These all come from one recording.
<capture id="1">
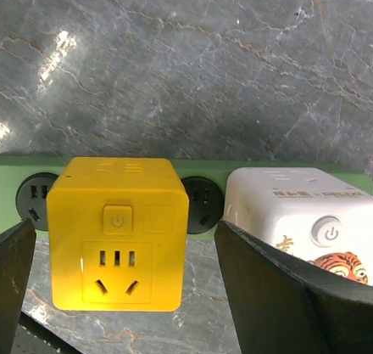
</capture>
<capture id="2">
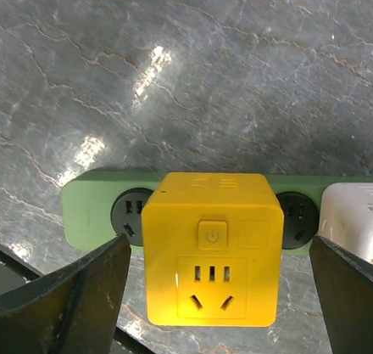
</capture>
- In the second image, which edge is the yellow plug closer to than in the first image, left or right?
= right
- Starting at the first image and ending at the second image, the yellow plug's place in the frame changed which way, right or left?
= right
